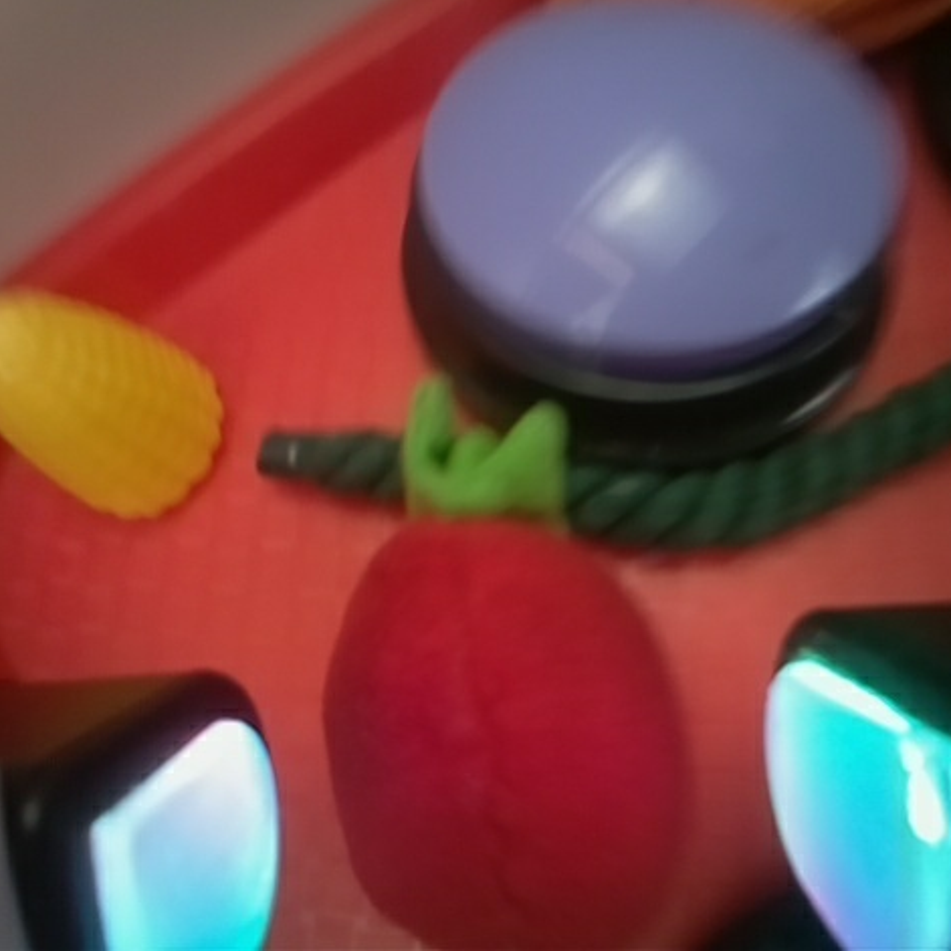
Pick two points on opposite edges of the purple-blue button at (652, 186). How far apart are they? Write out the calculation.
True size ≈ 6.8 cm
Endpoints: (423, 148), (893, 227)
Size in the image = √((893 − 423)² + (227 − 148)²) = 477 px
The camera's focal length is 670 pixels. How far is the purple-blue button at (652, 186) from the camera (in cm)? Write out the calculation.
Distance from the camera = focal length × true size ÷ size in the image = 670 × 6.8 ÷ 477 = 9.6 cm
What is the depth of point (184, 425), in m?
0.111
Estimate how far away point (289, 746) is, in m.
0.103
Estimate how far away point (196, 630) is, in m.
0.111
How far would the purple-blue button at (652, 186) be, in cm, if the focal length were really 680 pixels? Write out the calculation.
Distance from the camera = focal length × true size ÷ size in the image = 680 × 6.8 ÷ 477 = 9.7 cm
